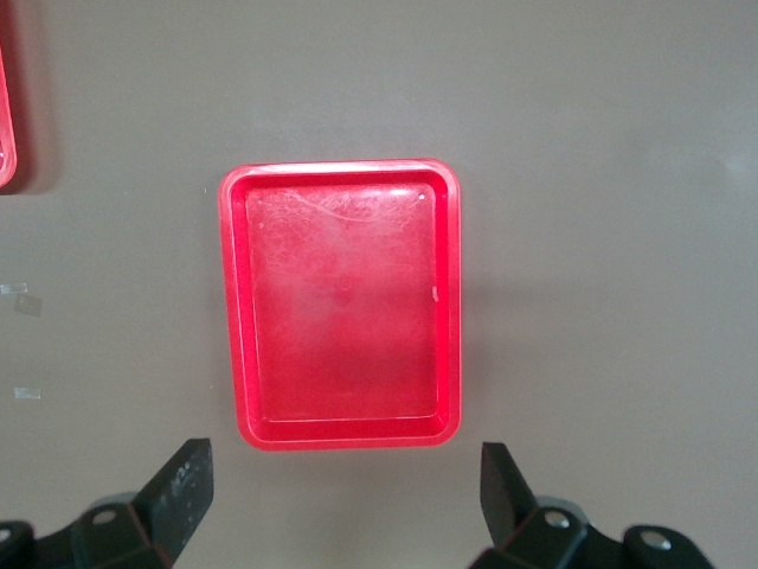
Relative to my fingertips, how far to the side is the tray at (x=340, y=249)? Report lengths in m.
Probably 0.03 m to the left.
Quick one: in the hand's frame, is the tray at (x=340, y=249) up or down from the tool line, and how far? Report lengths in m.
The gripper should go 0.06 m up.
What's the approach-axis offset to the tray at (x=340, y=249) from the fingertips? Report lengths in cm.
Around 38 cm to go.
